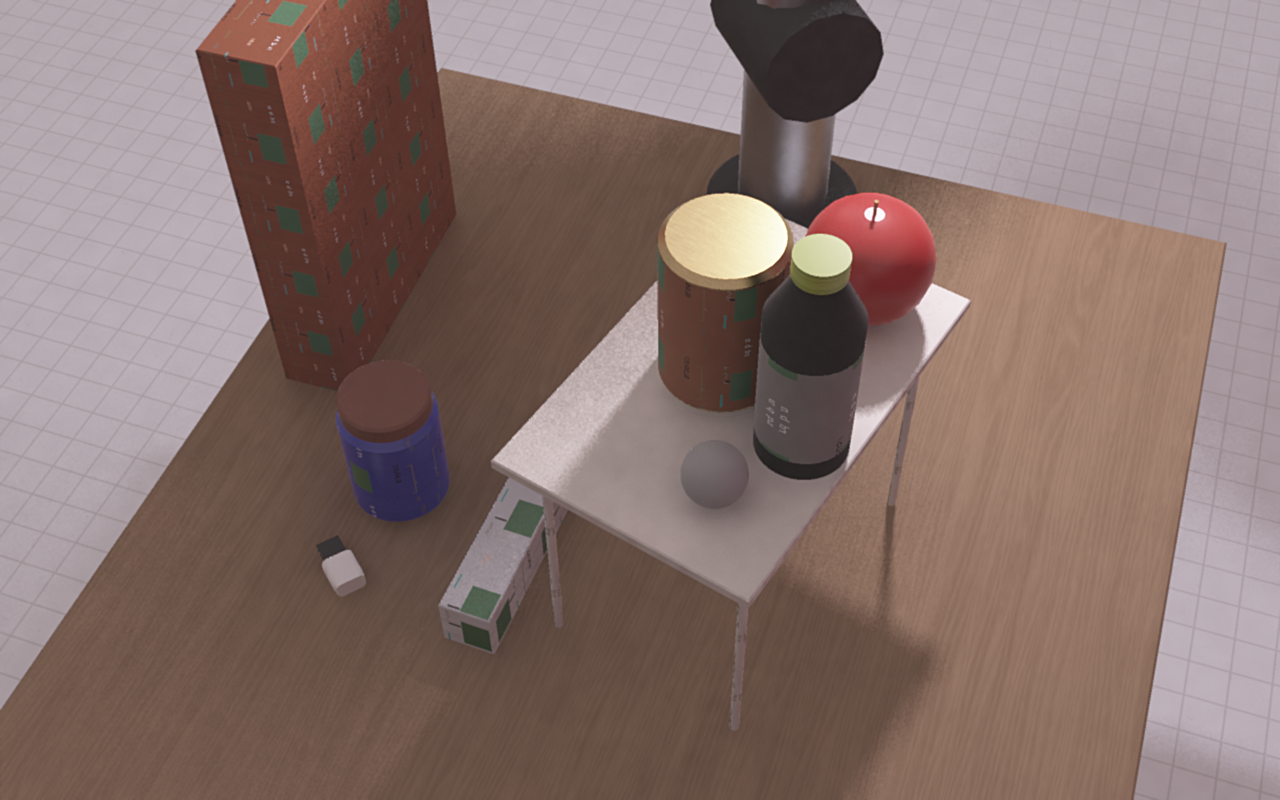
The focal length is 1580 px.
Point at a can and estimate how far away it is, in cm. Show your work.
Position in the image: (717, 296)
Endpoints: (726, 194), (726, 411)
Span in the image = 411 - 194 = 217 px
True span ≈ 12.5 cm
Distance = focal length · true span / span in the image = 1580 · 12.5 / 217 = 91.0 cm
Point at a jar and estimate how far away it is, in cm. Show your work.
Position in the image: (392, 440)
Endpoints: (376, 362), (408, 519)
Span in the image = √((408 - 376)² + (519 - 362)²) = 160 px
True span ≈ 11.4 cm
Distance = focal length · true span / span in the image = 1580 · 11.4 / 160 = 112.6 cm
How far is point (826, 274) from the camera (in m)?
0.782
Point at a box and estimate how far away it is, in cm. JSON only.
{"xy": [332, 166], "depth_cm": 105.9}
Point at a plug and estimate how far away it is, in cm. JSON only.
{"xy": [340, 566], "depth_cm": 106.9}
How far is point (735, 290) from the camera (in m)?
0.837
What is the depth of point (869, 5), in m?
2.765
